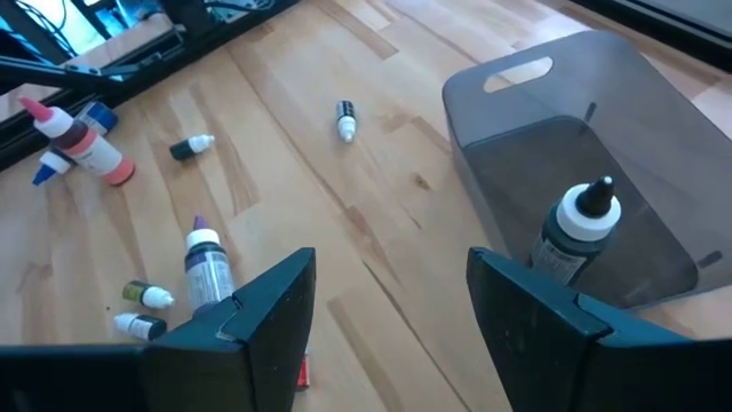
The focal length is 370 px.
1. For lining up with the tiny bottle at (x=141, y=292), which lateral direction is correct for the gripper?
Left
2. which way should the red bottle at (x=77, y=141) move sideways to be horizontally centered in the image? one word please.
Right
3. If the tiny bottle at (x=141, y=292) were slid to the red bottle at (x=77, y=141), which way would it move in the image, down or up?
Up
